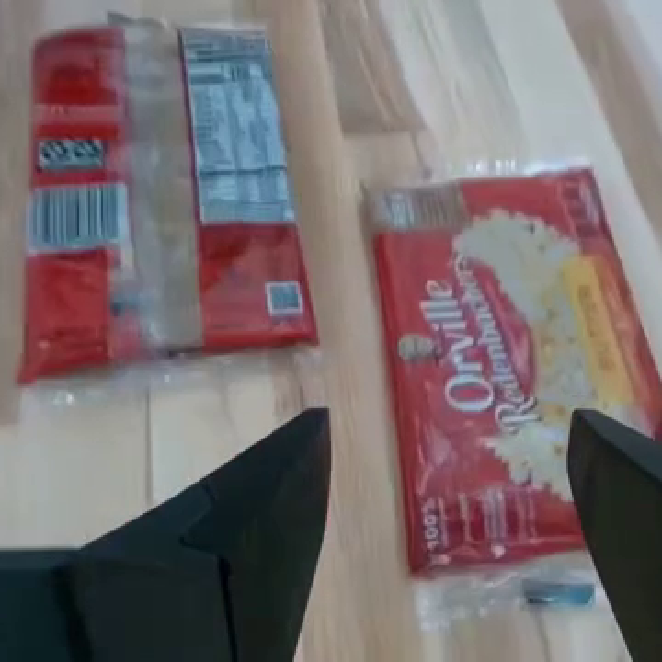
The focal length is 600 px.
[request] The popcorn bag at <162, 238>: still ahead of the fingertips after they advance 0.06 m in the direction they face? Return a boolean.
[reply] True
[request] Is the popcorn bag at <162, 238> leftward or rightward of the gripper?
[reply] left
